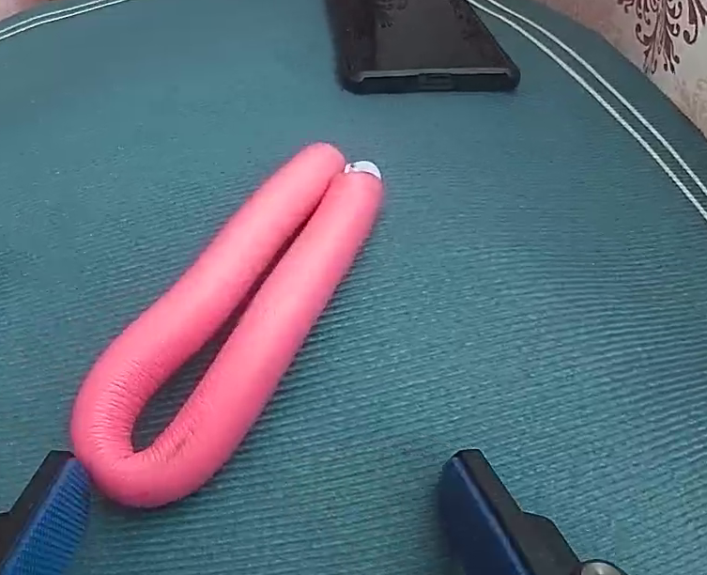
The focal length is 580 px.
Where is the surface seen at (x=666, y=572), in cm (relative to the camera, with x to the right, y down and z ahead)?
(7.6, 6.4, 10.8)

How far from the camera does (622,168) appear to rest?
201mm

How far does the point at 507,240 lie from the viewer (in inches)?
6.90

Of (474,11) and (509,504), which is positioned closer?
(509,504)

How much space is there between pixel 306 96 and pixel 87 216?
103 millimetres

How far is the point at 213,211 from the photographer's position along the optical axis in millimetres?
187

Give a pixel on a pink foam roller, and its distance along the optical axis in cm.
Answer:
(218, 327), 14.1 cm

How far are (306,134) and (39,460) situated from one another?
148mm

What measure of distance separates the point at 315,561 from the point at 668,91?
24.7 cm

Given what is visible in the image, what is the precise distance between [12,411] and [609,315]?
0.17 meters

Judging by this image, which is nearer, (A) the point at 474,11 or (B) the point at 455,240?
(B) the point at 455,240

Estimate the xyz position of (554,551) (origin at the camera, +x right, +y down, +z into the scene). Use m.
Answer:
(0.034, 0.041, 0.082)

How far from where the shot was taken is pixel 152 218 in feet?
0.61

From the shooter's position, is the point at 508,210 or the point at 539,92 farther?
the point at 539,92

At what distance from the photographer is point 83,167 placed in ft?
0.68

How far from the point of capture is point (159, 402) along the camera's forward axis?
135 millimetres

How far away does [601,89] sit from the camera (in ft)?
0.77

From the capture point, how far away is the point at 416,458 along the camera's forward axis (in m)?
0.13

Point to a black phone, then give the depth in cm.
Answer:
[414, 26], 25.9 cm
